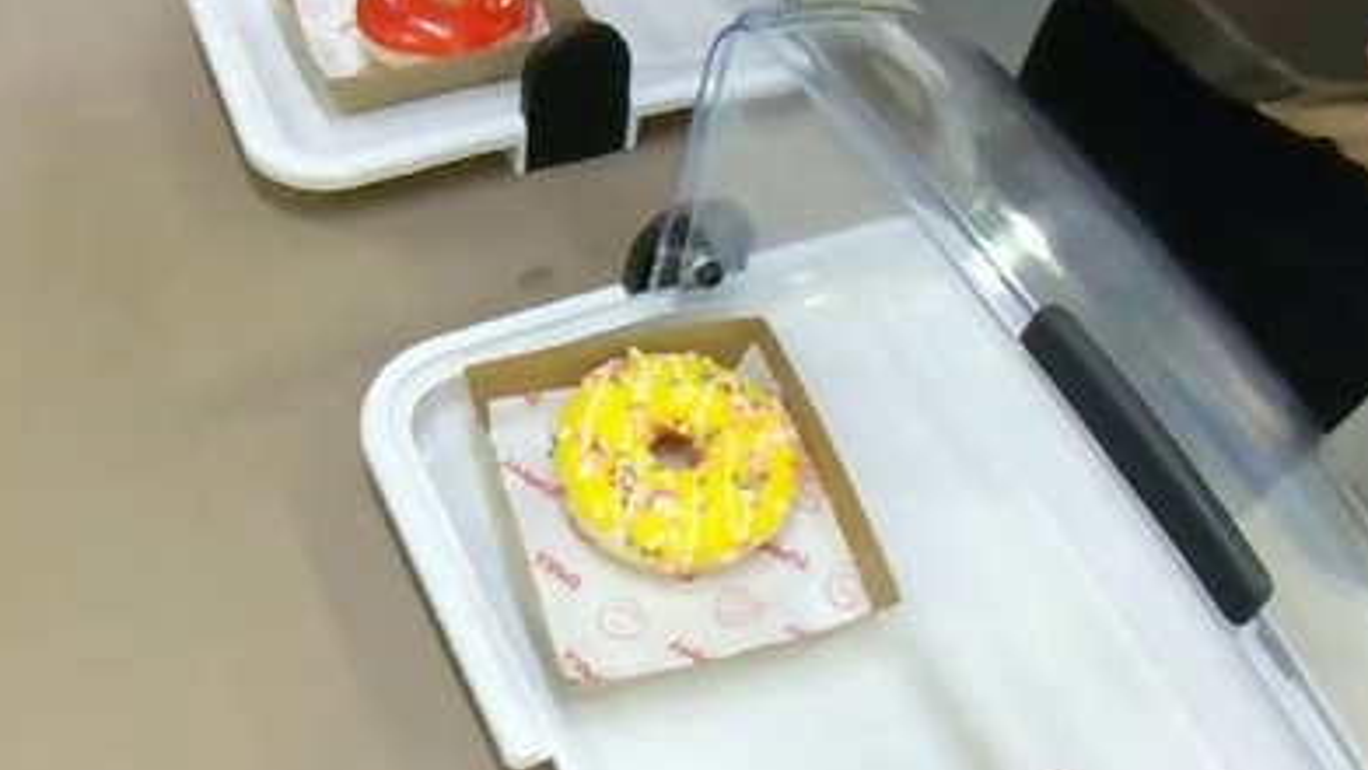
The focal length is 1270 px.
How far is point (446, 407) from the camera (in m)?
0.493
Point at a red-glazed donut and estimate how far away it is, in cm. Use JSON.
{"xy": [439, 1], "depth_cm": 61.2}
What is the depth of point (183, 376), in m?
0.511
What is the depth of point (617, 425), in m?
0.477
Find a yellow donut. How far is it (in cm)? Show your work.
Pixel: (680, 456)
Opposite edges: (556, 456), (797, 470)
Size in the image = √((797 − 556)² + (470 − 456)²) = 241 px
Actual size ≈ 9.2 cm
Distance from the camera = focal length × actual size / size in the image = 1270 × 9.2 / 241 = 48.5 cm
